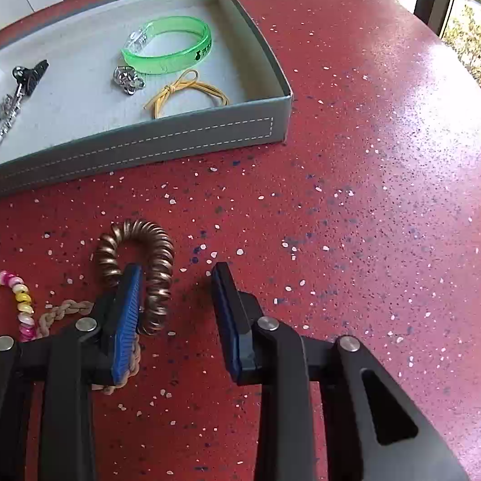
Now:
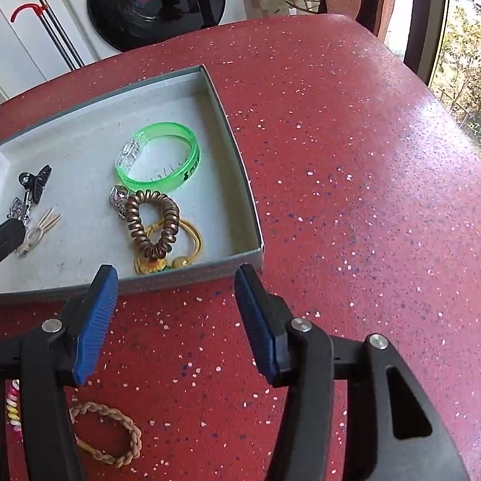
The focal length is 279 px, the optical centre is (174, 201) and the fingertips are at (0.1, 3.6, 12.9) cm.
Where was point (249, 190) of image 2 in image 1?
[270, 51]
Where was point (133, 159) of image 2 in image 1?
[140, 47]
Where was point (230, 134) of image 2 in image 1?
[246, 16]
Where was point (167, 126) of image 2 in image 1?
[178, 20]
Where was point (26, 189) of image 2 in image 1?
[19, 83]
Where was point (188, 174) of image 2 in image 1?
[200, 54]
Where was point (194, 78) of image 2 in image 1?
out of view
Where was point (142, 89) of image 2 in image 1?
out of view
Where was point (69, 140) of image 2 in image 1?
[69, 43]
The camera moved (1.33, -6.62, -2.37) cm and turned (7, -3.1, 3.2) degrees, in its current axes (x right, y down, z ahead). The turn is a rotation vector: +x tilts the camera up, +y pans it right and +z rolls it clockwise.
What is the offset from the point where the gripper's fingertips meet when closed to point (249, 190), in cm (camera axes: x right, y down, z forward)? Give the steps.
In image 1: (270, 51)
Lens distortion: too large to triangulate
Depth by eye ≈ 17.0 cm
Right of the camera = (x − centre x) × depth ÷ focal length = (249 − 174) × 17.0 ÷ 279 = 4.6 cm
Down from the camera = (y − centre y) × depth ÷ focal length = (190 − 201) × 17.0 ÷ 279 = -0.7 cm
From the fingertips = (right, down, depth) − fingertips = (4.6, -0.7, 17.0) − (0.1, 3.6, 12.9) = (4.5, -4.3, 4.1) cm
Between the fingers? no
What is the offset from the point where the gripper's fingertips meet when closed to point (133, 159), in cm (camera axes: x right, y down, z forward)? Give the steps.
In image 1: (140, 47)
Lens distortion: too large to triangulate
Depth by eye ≈ 25.2 cm
Right of the camera = (x − centre x) × depth ÷ focal length = (133 − 174) × 25.2 ÷ 279 = -3.7 cm
Down from the camera = (y − centre y) × depth ÷ focal length = (159 − 201) × 25.2 ÷ 279 = -3.8 cm
From the fingertips = (right, down, depth) − fingertips = (-3.7, -3.8, 25.2) − (0.1, 3.6, 12.9) = (-3.8, -7.4, 12.3) cm
Between the fingers? no
